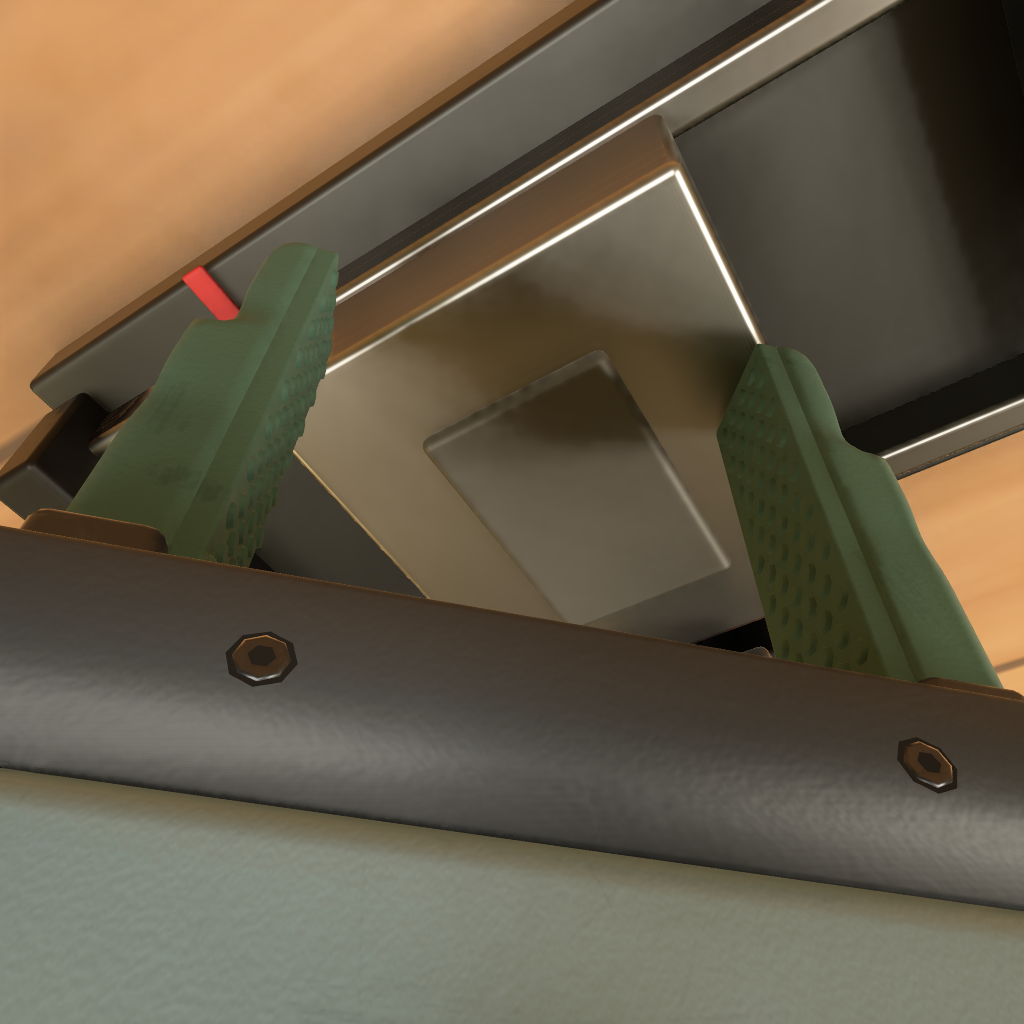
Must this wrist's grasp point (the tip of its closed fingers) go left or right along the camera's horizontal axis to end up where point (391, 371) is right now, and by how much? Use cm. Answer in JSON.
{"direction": "left", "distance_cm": 2.7}

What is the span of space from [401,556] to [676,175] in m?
0.10

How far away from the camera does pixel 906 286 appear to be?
7.62 inches

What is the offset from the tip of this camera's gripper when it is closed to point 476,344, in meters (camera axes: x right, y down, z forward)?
(-0.011, -0.001, 0.004)

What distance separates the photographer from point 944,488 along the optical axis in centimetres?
25.1

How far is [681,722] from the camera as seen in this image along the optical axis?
0.06 metres

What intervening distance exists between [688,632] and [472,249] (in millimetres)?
100

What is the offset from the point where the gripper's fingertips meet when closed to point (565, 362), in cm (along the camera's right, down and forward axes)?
(0.5, 0.1, 0.6)

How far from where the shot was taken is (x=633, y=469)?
0.544ft

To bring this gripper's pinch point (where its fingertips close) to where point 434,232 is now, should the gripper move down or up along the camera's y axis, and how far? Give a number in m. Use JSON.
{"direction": "up", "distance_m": 0.028}

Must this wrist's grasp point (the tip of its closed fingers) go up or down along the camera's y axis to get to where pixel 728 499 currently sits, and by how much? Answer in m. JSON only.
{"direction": "down", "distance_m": 0.026}

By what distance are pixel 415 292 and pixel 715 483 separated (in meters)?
0.07

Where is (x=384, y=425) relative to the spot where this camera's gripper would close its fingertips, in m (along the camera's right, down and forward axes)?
(-0.030, 0.012, 0.016)

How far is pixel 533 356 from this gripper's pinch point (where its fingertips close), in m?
0.006

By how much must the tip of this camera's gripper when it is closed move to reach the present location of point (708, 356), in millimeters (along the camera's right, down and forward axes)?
(30, 1, 5)

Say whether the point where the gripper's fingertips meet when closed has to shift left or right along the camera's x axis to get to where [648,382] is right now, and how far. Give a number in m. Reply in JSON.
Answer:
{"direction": "right", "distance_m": 0.020}

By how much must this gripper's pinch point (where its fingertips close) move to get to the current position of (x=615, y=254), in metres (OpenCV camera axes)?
(0.012, -0.014, -0.007)

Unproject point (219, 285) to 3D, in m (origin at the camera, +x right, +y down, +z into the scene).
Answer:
(-0.067, -0.052, 0.196)

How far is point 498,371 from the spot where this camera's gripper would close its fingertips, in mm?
11

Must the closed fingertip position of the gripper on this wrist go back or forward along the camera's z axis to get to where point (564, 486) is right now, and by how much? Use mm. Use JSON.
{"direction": "forward", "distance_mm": 19}
